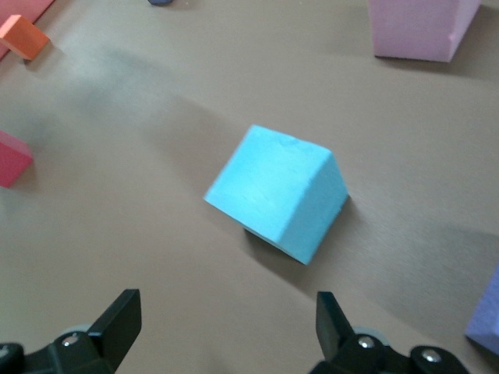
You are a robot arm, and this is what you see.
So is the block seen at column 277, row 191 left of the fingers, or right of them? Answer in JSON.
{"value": "right"}
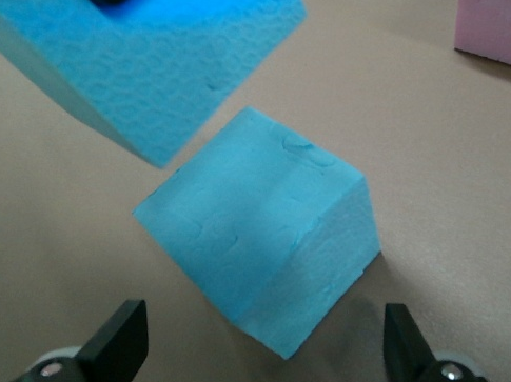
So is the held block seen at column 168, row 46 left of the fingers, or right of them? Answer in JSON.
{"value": "left"}
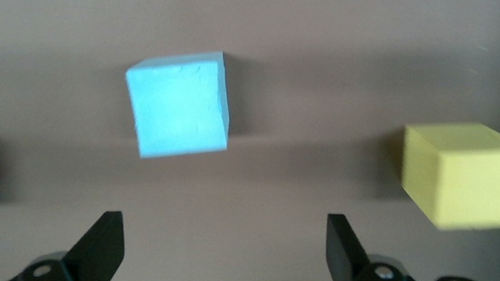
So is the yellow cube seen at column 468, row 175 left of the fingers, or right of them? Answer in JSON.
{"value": "right"}
